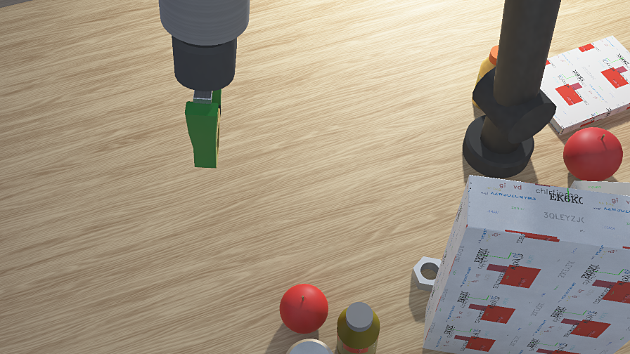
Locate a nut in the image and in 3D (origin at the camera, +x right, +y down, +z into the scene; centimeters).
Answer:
(422,266), at (14.0, 11.7, 82.0)

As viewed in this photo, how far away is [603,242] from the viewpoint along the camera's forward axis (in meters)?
0.51

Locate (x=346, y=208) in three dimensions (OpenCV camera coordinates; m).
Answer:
(0.045, 0.044, 0.890)

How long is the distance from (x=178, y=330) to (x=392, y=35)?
0.61 m

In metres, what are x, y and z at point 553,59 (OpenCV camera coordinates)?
(0.387, -0.191, 1.019)

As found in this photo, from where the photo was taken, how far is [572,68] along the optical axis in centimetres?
100.7

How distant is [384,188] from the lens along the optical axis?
2.976 feet

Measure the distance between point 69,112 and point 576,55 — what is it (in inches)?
32.42

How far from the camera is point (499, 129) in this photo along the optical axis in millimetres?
835

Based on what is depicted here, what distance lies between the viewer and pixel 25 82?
3.410 feet

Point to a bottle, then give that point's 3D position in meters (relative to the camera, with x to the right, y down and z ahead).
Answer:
(357, 330), at (0.047, 0.169, 0.691)

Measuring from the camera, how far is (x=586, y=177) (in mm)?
872

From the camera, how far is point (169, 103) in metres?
1.01

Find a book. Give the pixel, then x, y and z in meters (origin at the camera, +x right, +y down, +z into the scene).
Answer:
(588, 83), at (0.431, -0.147, 0.988)

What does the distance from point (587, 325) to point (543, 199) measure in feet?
0.61

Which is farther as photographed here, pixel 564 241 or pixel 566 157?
pixel 566 157

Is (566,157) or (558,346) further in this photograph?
(566,157)

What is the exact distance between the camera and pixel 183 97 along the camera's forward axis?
1.01m

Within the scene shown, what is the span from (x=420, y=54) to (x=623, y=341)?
56.9 centimetres

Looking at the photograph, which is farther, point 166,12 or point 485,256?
point 485,256
